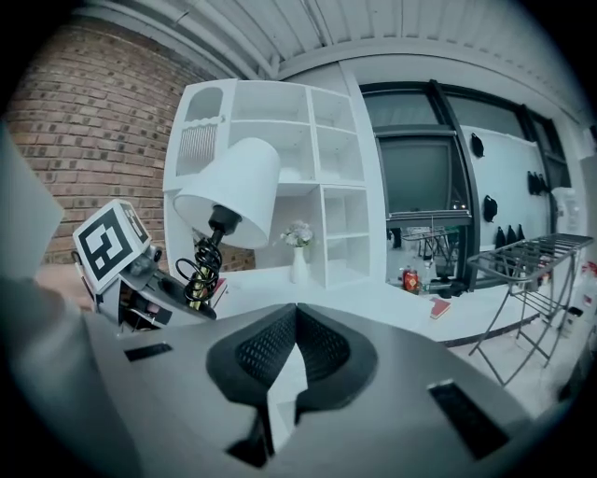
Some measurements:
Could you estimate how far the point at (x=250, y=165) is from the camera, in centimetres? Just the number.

18.2

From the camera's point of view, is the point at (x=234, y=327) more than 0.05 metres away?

yes

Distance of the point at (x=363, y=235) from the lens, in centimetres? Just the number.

70.4

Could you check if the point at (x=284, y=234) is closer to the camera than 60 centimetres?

no

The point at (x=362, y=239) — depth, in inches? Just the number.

30.0

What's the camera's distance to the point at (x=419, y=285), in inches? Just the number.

39.5

